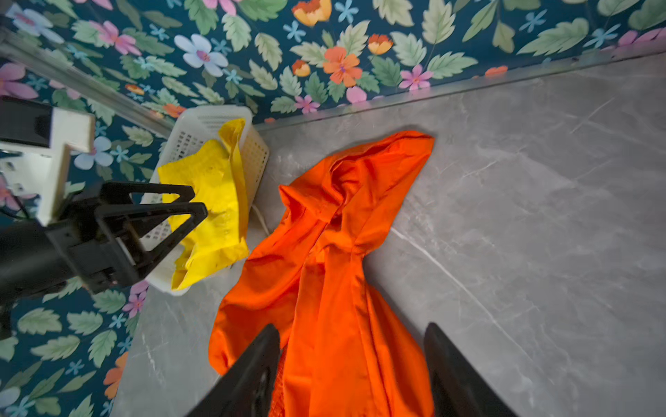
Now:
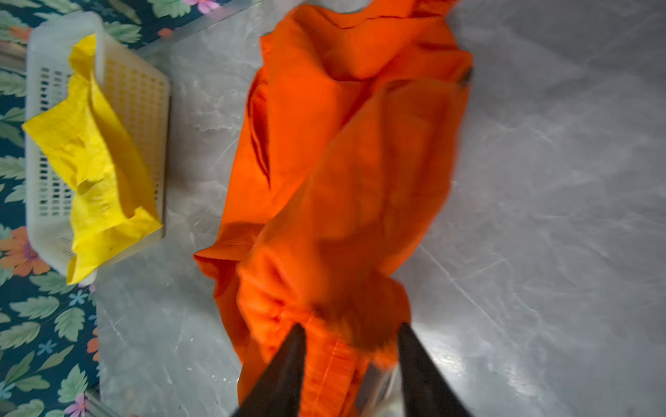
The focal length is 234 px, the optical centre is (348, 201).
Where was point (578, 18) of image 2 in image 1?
[567, 154]
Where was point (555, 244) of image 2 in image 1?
[572, 296]
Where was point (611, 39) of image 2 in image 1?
[589, 168]
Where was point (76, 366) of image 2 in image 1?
[88, 397]
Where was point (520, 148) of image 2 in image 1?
[539, 227]
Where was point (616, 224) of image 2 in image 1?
[612, 284]
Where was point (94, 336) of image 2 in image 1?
[115, 366]
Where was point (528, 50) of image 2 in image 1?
[538, 167]
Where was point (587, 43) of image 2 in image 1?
[575, 168]
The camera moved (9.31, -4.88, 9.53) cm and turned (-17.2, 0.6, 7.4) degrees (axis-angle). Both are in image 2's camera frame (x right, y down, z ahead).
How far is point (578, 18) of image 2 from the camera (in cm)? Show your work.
In image 1: (567, 154)
Lens distortion: small, but non-square pixels can throw off triangulation
Depth ≈ 18.7 cm
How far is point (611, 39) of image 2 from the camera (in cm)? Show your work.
In image 1: (589, 168)
Lens distortion: small, but non-square pixels can throw off triangulation
Depth ≈ 17.9 cm
